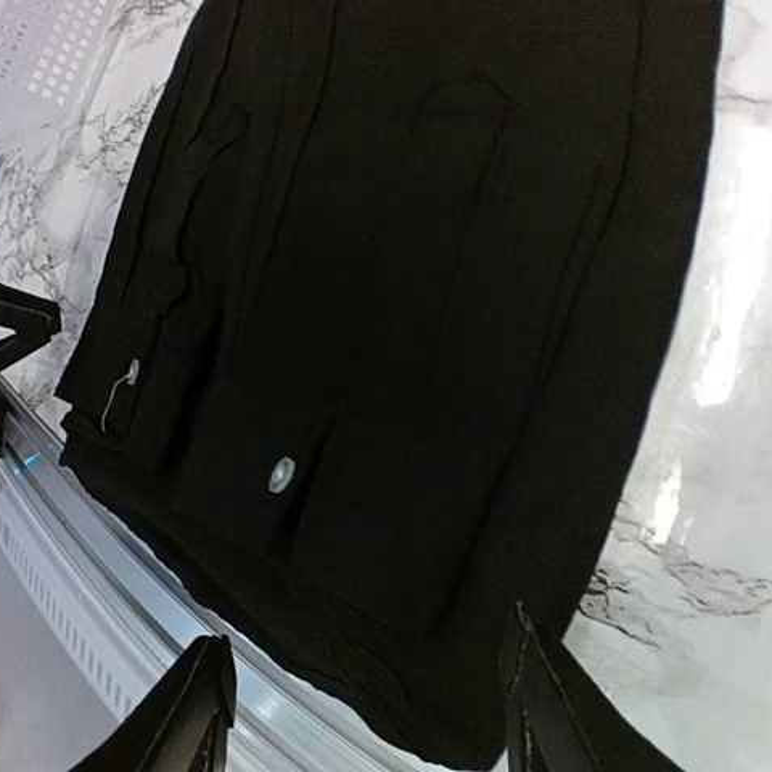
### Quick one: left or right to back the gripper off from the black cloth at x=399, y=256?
Left

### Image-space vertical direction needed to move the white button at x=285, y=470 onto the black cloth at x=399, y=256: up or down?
Up

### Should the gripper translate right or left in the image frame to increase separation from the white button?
Right

